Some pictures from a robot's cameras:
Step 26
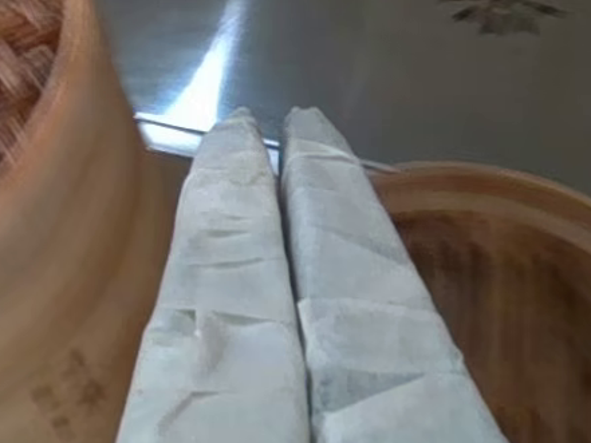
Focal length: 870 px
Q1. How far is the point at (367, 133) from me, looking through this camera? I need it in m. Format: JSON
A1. {"result_m": 0.610}

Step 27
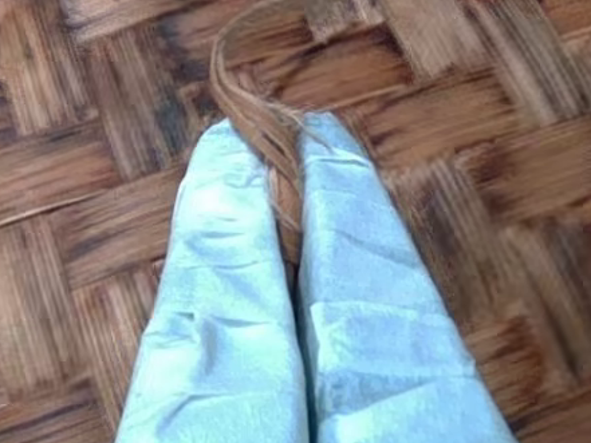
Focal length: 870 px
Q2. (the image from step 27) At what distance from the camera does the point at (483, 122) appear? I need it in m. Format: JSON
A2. {"result_m": 0.166}

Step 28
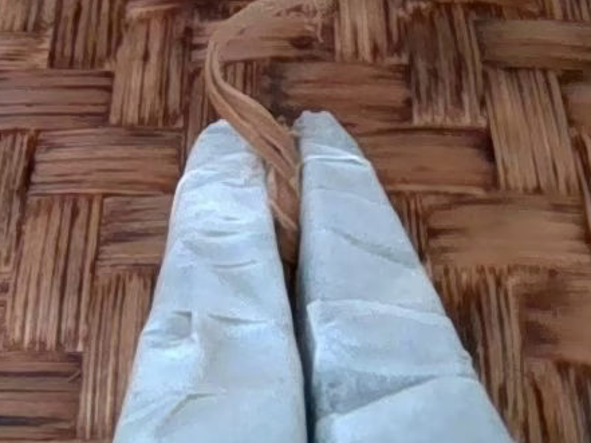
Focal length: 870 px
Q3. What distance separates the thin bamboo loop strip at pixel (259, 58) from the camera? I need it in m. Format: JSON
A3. {"result_m": 0.181}

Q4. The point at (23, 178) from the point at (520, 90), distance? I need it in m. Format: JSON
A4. {"result_m": 0.101}

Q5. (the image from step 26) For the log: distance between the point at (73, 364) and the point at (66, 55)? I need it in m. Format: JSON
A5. {"result_m": 0.155}

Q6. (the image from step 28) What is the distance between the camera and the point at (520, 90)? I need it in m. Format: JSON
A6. {"result_m": 0.177}

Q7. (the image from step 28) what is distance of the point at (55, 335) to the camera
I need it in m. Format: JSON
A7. {"result_m": 0.158}

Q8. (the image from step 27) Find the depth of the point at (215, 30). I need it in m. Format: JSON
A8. {"result_m": 0.169}

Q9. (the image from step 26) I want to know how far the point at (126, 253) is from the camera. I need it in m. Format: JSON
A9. {"result_m": 0.423}

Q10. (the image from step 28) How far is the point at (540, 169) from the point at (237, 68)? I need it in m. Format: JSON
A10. {"result_m": 0.063}

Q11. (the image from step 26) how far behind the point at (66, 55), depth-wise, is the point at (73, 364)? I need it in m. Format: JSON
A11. {"result_m": 0.068}

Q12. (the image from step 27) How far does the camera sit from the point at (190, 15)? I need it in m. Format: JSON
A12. {"result_m": 0.170}

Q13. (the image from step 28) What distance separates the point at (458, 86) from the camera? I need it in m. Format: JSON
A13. {"result_m": 0.178}

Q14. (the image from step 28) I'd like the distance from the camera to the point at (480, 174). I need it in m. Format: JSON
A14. {"result_m": 0.169}

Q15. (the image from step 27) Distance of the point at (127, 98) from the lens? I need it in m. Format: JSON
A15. {"result_m": 0.162}

